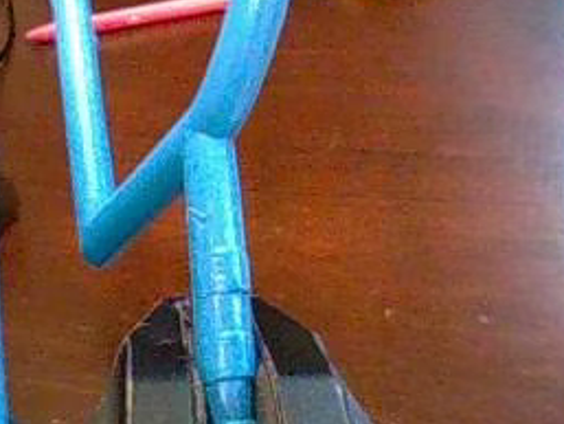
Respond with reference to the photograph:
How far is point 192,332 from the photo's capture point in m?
0.095

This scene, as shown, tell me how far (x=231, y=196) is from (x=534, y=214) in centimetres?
23.8

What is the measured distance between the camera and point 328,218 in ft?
1.067

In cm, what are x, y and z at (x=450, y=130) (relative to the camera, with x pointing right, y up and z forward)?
(6.4, 3.2, 36.4)

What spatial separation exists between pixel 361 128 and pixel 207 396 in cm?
29.0

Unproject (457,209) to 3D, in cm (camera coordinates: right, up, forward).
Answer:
(6.0, 0.1, 32.6)

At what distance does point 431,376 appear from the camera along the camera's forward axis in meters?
0.267

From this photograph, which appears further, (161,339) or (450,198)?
(450,198)

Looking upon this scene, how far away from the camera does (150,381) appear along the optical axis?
0.085 metres

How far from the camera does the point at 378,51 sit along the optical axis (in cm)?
41.8

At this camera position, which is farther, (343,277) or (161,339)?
(343,277)

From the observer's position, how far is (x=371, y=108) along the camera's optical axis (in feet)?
1.253

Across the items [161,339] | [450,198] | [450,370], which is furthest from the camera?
[450,198]

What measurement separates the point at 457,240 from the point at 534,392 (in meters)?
0.067

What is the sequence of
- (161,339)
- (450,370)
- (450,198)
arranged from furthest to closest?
(450,198) > (450,370) > (161,339)

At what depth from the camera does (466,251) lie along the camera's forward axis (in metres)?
0.308

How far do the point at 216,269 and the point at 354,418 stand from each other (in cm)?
2.2

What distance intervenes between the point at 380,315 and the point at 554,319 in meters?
0.050

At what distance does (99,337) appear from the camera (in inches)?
10.92

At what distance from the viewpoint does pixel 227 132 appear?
0.103 meters

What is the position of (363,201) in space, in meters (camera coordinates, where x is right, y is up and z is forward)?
(0.028, 0.004, 0.332)

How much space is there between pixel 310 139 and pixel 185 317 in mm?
271
